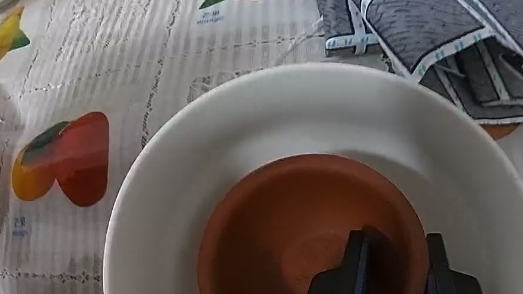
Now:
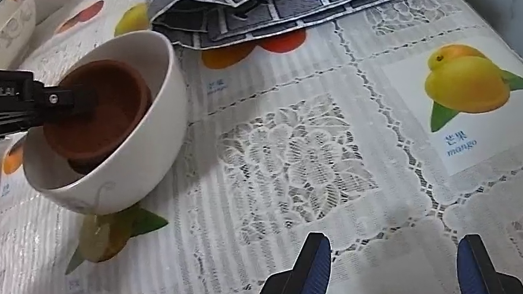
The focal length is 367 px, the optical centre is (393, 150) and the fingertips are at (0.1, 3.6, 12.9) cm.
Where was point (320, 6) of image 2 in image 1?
out of view
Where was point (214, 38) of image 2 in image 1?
[485, 101]
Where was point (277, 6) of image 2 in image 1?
out of view
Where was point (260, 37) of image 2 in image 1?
out of view
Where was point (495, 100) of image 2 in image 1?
out of view
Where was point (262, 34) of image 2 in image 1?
out of view
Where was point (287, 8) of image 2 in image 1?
out of view
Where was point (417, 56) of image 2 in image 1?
out of view
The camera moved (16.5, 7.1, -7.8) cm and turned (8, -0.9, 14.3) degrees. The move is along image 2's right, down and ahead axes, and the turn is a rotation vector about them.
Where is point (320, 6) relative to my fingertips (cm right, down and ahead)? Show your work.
In image 1: out of view, so can't triangulate
Estimated depth ≈ 25.2 cm
Right of the camera ≈ -5.4 cm
Down from the camera ≈ -10.7 cm
Offset = (right, down, depth) - fingertips = (-5.4, -10.7, 25.2) - (0.1, 3.6, 12.9) = (-5.5, -14.3, 12.3) cm
Would the fingertips close on that exact spot? no
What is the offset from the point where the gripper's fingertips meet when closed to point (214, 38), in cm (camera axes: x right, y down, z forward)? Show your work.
In image 1: (485, 101)
Lens distortion: too large to triangulate
Estimated depth ≈ 22.9 cm
Right of the camera ≈ -12.7 cm
Down from the camera ≈ -7.9 cm
Offset = (right, down, depth) - fingertips = (-12.7, -7.9, 22.9) - (0.1, 3.6, 12.9) = (-12.8, -11.5, 10.0) cm
Would the fingertips close on that exact spot? no
